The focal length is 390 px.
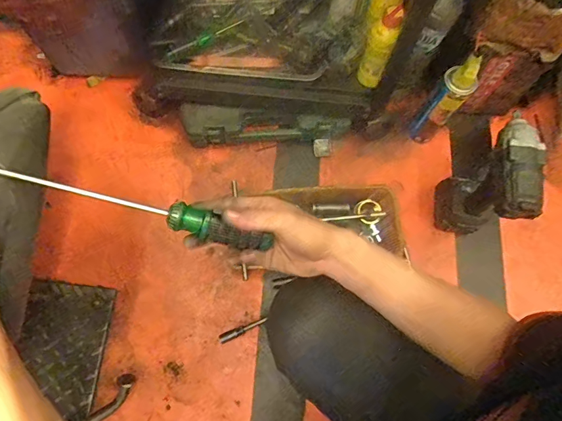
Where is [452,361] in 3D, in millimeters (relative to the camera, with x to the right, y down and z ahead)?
(180, 160, 415)

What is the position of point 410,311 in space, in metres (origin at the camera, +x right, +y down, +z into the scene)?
(0.136, 0.107, 0.413)

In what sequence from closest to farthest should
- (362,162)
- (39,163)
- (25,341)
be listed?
(39,163)
(25,341)
(362,162)

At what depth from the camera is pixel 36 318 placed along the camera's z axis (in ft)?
2.391

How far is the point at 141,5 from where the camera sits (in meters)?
0.723

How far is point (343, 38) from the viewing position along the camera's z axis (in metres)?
0.768

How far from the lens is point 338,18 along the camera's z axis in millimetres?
807

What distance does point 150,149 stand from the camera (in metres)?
0.858

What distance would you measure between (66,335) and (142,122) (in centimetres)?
47.3

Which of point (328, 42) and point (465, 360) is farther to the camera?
point (328, 42)

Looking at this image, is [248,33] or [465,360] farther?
[248,33]

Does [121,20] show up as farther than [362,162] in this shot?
No

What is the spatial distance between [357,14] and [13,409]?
0.821m

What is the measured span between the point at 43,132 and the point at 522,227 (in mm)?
877

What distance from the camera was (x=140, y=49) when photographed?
29.30 inches

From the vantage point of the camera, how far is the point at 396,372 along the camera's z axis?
0.444 m

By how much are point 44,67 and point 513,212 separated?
102.4 cm

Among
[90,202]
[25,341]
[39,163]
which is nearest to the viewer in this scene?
[39,163]

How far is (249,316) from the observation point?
0.765m

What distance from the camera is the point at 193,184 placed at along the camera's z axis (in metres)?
0.835

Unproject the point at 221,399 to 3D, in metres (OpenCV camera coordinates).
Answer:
(-0.111, 0.351, 0.718)

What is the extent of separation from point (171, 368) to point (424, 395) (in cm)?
48.2

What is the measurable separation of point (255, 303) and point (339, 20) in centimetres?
60.2
